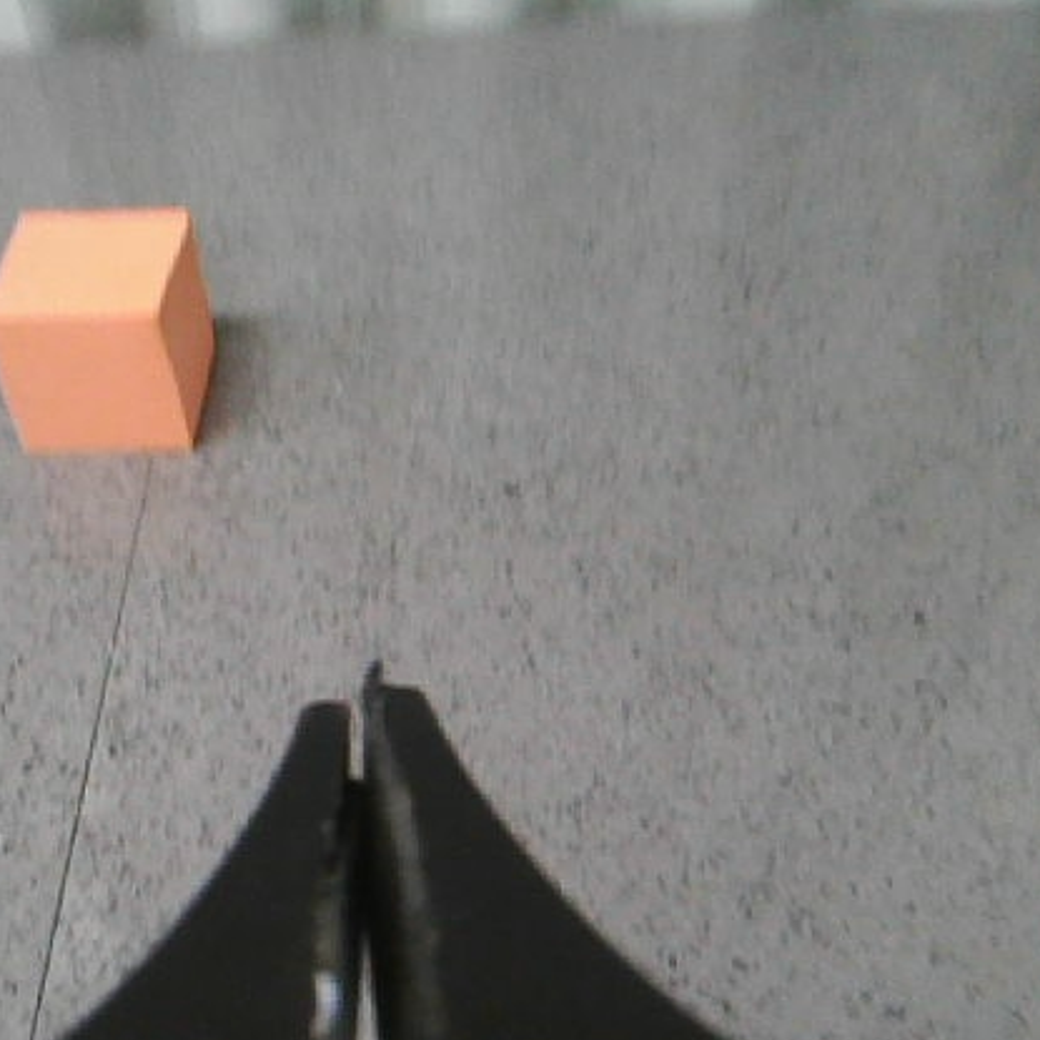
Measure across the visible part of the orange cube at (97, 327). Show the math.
Physical span ≈ 8.4 cm
Opposite edges: (94, 212), (102, 452)
Span in pixels = √((102 − 94)² + (452 − 212)²) = 240 px
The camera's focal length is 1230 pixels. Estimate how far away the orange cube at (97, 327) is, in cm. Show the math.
Depth = focal length × physical span / span in pixels = 1230 × 8.4 / 240 = 43.0 cm
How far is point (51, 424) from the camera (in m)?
0.43
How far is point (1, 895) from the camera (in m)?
0.32
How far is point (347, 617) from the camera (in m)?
0.37
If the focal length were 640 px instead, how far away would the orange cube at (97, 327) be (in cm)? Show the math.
Depth = focal length × physical span / span in pixels = 640 × 8.4 / 240 = 22.4 cm
